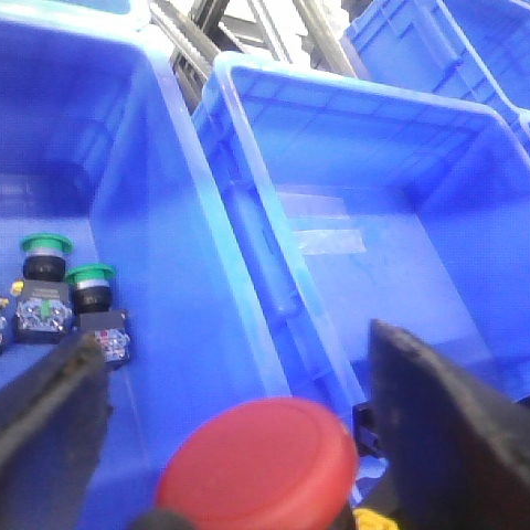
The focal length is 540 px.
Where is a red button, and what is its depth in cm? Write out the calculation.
Location: (272, 464)
Edge pixels: (169, 463), (357, 463)
Size in pixels = 357 − 169 = 188 px
Real size ≈ 3.6 cm
Distance from the camera = focal length × real size / size in pixels = 540 × 3.6 / 188 = 10.3 cm
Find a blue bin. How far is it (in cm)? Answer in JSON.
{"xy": [29, 122], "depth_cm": 41.1}
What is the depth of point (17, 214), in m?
0.445
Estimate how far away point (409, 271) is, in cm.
68.3
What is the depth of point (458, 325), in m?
0.672
